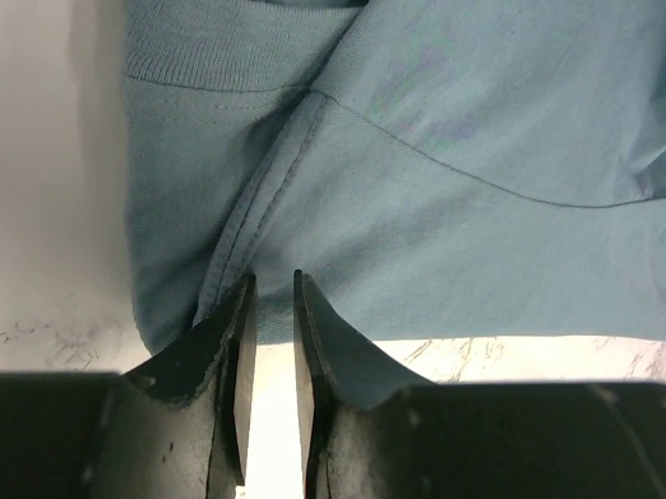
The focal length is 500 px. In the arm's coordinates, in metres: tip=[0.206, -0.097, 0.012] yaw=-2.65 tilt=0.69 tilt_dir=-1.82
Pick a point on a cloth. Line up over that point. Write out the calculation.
Cloth: pixel (419, 111)
Where the gripper would land: (257, 275)
Gap right in the picture ≈ 0.060 m
Gap up in the picture ≈ 0.046 m
Picture right, in the arm's axes = (cos(yaw), sin(yaw)) = (cos(-2.65), sin(-2.65)) = (-0.882, -0.472)
Picture up, in the arm's axes = (-sin(yaw), cos(yaw)) = (0.472, -0.882)
Move = gap right · picture right + gap up · picture up = 0.060 · (-0.882, -0.472) + 0.046 · (0.472, -0.882) = (-0.031, -0.069) m
New position = tip + move = (0.206, -0.097) + (-0.031, -0.069) = (0.175, -0.166) m
Length of the move = √((-0.031)² + (-0.069)²) = 0.076 m
Already lined up (within 0.02 m)? 0.076 ≥ 0.02, so no
